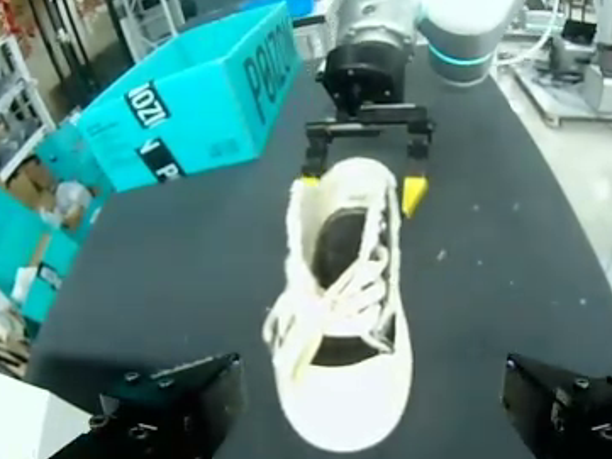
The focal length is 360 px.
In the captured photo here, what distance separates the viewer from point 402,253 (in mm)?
321

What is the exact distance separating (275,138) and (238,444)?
42.1 cm

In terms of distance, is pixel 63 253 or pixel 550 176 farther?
pixel 63 253

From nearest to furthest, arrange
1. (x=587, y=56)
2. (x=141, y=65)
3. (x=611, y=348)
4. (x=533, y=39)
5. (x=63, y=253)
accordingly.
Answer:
(x=611, y=348)
(x=141, y=65)
(x=63, y=253)
(x=587, y=56)
(x=533, y=39)

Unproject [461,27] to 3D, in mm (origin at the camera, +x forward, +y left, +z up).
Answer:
(368, -184, 258)

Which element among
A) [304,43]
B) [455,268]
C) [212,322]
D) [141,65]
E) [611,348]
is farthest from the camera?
[304,43]

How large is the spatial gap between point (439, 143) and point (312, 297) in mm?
305

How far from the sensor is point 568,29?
5.258ft

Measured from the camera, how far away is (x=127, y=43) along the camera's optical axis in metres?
3.378

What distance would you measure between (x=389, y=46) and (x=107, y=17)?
438.7 cm

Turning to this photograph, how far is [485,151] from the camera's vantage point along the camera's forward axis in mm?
394

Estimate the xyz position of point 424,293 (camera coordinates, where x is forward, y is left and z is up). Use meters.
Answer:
(0.285, -0.098, -0.054)

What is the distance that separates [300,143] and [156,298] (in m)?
0.285

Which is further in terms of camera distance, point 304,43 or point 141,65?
point 304,43

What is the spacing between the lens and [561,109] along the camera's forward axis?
1.486m

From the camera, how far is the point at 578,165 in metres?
1.286

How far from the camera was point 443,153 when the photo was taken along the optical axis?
0.408m

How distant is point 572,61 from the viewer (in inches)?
63.93

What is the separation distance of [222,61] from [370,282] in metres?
0.336

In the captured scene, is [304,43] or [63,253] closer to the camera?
[63,253]

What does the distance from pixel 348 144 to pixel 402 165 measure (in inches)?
3.53

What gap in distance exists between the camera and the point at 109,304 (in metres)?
0.382

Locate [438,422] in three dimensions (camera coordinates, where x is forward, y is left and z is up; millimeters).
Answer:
(210, -86, -135)
